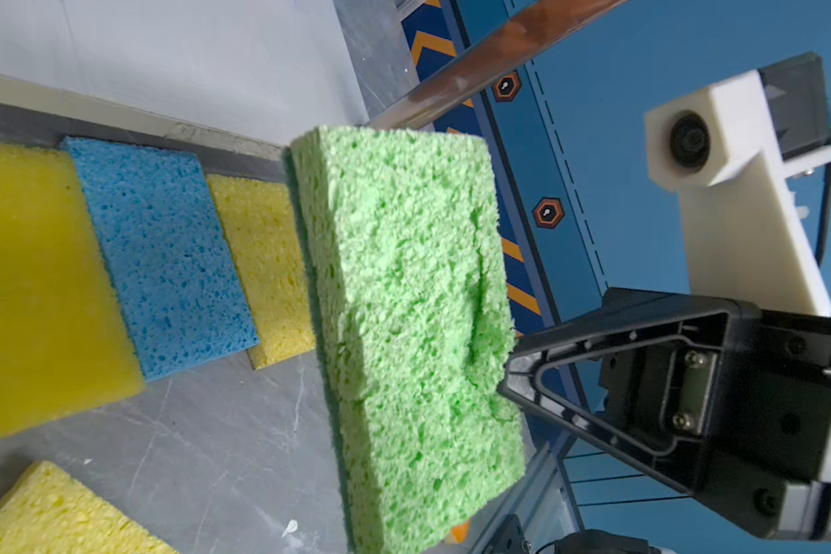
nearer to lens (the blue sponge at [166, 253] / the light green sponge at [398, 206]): light green sponge
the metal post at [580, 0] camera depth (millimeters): 265
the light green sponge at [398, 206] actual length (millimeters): 114
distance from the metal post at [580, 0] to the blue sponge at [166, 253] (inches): 10.9
